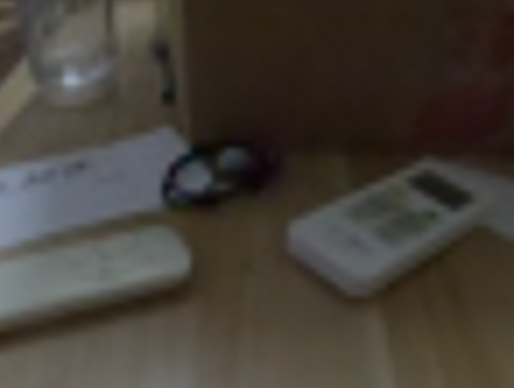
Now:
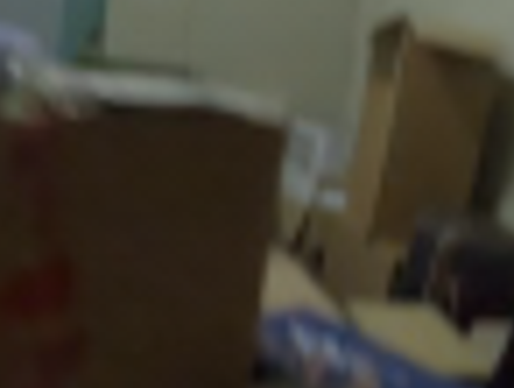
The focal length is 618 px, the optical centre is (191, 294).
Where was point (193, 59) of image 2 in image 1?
out of view
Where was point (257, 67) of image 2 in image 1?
out of view
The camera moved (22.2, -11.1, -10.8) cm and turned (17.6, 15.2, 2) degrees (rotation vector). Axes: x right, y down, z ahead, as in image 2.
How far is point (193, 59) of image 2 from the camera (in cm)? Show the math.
Match in image 1: out of view, so can't triangulate
Depth ≈ 365.0 cm
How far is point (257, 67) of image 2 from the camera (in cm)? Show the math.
Match in image 1: out of view, so can't triangulate
Depth ≈ 370.5 cm
